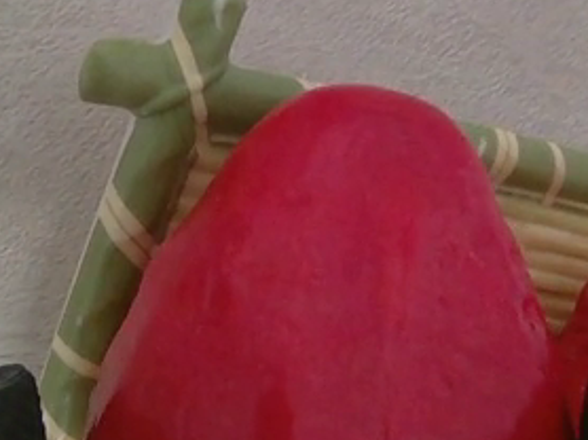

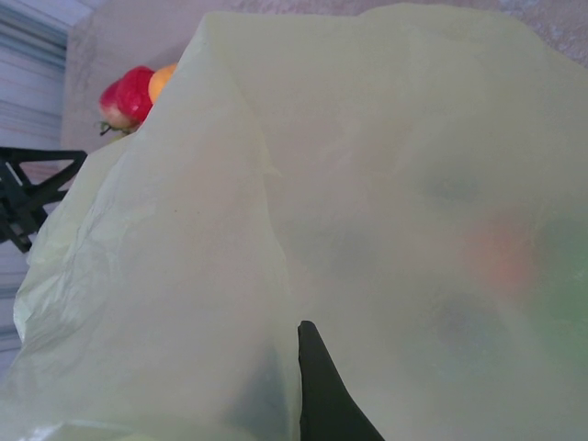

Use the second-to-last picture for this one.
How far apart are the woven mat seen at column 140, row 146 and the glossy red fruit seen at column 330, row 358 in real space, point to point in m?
0.045 m

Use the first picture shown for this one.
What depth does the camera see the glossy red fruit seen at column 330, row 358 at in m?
0.073 m

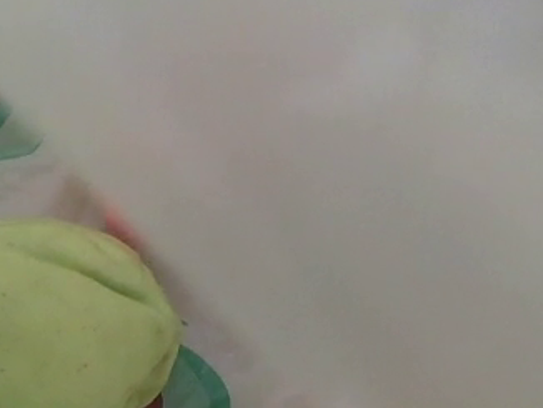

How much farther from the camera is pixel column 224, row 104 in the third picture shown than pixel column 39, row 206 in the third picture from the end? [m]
0.078 m

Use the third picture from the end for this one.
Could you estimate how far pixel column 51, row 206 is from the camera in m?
0.129 m

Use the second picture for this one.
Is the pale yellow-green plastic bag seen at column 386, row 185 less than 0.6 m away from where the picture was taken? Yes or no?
yes

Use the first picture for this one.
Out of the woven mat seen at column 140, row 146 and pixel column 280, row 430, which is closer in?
pixel column 280, row 430

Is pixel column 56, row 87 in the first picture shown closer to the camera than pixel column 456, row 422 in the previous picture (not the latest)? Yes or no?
yes

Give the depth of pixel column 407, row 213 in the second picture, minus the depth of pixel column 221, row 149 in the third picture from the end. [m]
0.161 m

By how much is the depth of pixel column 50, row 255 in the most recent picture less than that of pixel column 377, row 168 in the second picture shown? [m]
0.158 m

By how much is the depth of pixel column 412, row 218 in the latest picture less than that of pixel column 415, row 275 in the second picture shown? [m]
0.050 m

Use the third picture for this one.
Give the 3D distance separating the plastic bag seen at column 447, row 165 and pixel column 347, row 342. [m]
0.075 m

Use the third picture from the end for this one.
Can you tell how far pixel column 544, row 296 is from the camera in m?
0.145 m

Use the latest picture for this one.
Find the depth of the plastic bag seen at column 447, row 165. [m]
0.228 m

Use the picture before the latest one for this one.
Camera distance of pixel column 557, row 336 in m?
0.218 m

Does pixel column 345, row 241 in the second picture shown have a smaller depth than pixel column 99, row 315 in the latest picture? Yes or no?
no

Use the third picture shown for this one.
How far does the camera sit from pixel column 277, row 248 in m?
0.197 m

